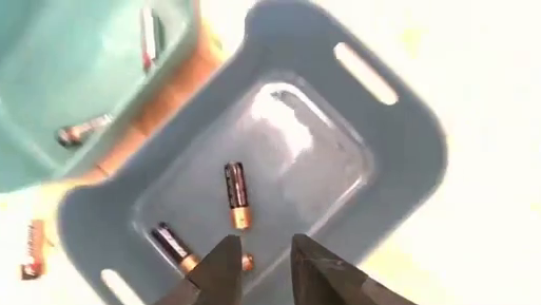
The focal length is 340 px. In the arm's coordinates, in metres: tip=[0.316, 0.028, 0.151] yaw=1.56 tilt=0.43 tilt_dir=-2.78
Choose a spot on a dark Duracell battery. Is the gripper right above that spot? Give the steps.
Dark Duracell battery: pixel (174, 246)
Spot straight below the gripper: (276, 225)
Error right in the picture ≈ -0.076 m
Error up in the picture ≈ -0.016 m
Picture right, in the arm's axes = (cos(yaw), sin(yaw)) = (cos(1.56), sin(1.56)) = (0.011, 1.000)
Picture up, in the arm's axes = (-sin(yaw), cos(yaw)) = (-1.000, 0.011)
Move = error right · picture right + error up · picture up = -0.076 · (0.011, 1.000) + (-0.016) · (-1.000, 0.011) = (0.015, -0.076) m
New position = tip + move = (0.316, 0.028) + (0.015, -0.076) = (0.331, -0.048) m
Length of the move = √(0.015² + (-0.076)²) = 0.077 m
Lined up (within 0.02 m)? 0.077 ≥ 0.02, so no
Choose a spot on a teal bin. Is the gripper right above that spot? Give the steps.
Teal bin: pixel (12, 69)
Spot straight below the gripper: (276, 225)
Error right in the picture ≈ -0.218 m
Error up in the picture ≈ 0.128 m
Picture right, in the arm's axes = (cos(yaw), sin(yaw)) = (cos(1.56), sin(1.56)) = (0.011, 1.000)
Picture up, in the arm's axes = (-sin(yaw), cos(yaw)) = (-1.000, 0.011)
Move = error right · picture right + error up · picture up = -0.218 · (0.011, 1.000) + 0.128 · (-1.000, 0.011) = (-0.130, -0.217) m
New position = tip + move = (0.316, 0.028) + (-0.130, -0.217) = (0.186, -0.189) m
Length of the move = √((-0.130)² + (-0.217)²) = 0.253 m
Lined up (within 0.02 m)? 0.253 ≥ 0.02, so no
